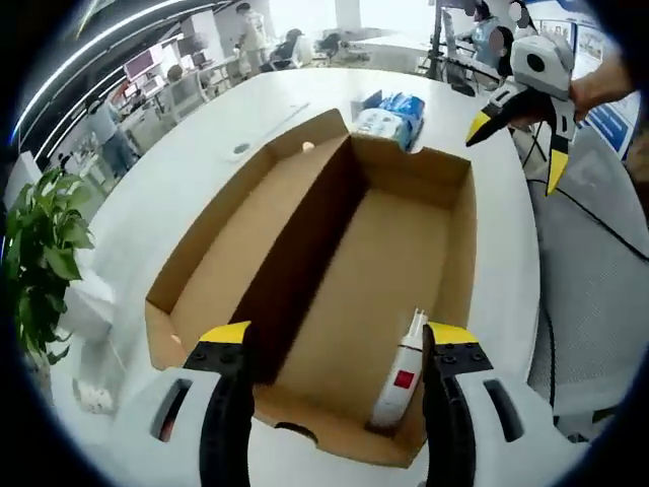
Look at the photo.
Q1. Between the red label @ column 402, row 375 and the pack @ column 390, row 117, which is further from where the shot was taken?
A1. The pack

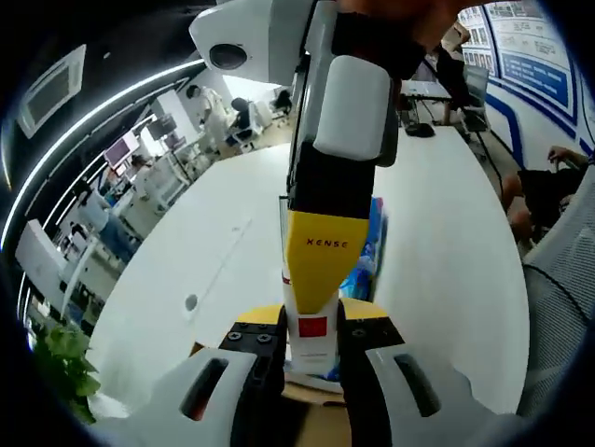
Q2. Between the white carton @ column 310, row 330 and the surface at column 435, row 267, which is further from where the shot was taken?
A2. The surface at column 435, row 267

